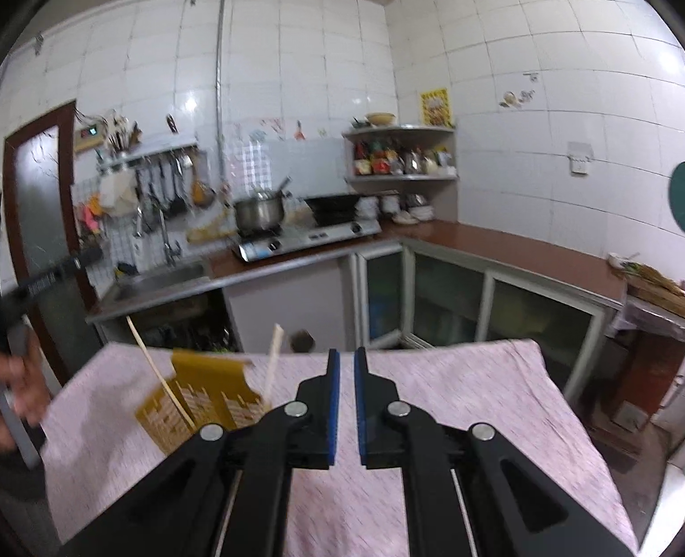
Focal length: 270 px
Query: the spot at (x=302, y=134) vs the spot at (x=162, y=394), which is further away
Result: The spot at (x=302, y=134)
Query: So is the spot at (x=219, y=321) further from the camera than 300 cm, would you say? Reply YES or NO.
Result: NO
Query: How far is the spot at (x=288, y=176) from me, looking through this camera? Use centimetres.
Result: 161 cm
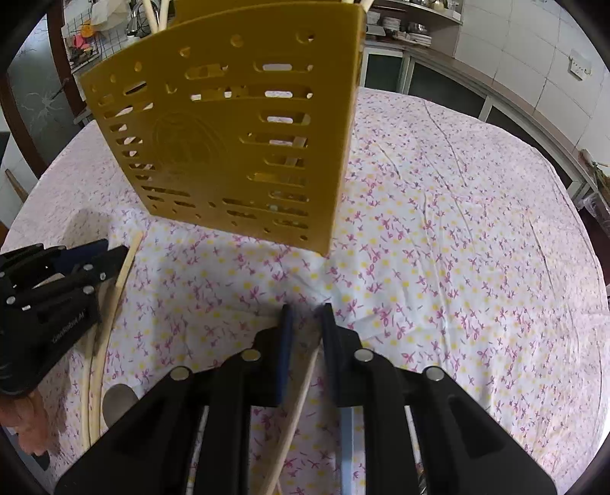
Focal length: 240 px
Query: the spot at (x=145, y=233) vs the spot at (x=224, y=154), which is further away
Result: The spot at (x=145, y=233)
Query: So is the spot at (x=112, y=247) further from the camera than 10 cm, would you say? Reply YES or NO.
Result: YES
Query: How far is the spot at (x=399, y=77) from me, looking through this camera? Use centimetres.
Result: 96 cm
